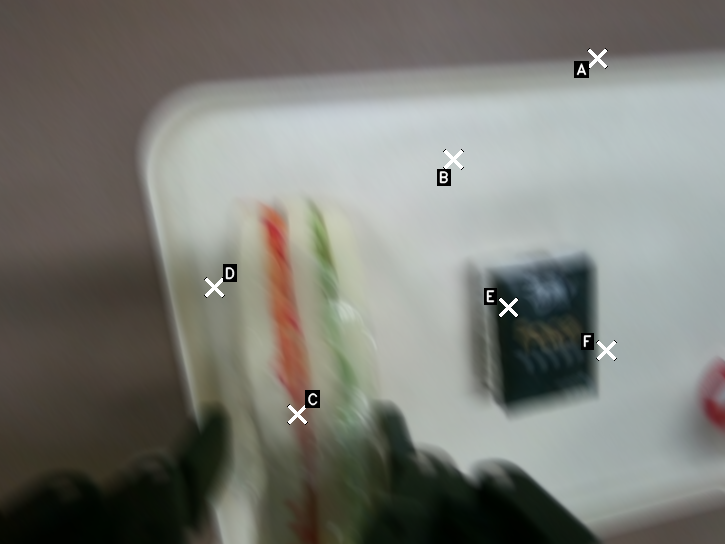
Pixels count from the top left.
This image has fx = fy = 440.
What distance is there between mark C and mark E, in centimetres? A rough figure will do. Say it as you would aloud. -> twelve centimetres
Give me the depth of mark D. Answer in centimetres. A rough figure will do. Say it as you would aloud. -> twenty-one centimetres
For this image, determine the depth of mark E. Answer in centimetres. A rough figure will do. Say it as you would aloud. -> twenty-one centimetres
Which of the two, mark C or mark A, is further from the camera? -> mark A
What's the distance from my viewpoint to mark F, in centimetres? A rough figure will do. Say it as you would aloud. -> twenty-six centimetres
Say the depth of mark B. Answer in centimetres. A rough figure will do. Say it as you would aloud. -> twenty-two centimetres
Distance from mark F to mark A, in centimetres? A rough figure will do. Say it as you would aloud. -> sixteen centimetres
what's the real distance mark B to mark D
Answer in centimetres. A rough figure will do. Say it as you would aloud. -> thirteen centimetres
